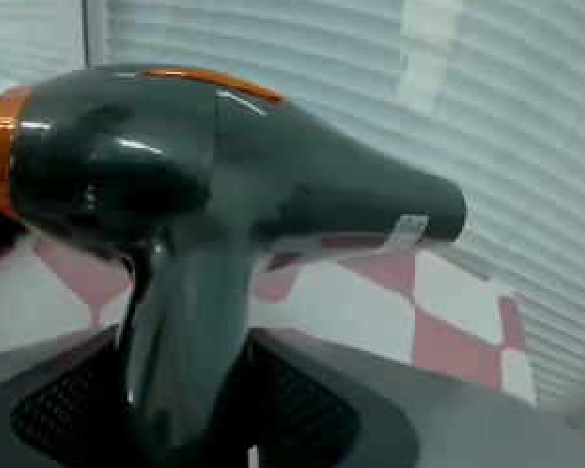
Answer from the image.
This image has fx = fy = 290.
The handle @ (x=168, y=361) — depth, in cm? 8.1 cm.
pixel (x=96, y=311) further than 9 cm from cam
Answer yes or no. Yes.
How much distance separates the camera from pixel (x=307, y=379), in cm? 8.2 cm.
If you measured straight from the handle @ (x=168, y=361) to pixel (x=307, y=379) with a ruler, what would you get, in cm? 4.0 cm.
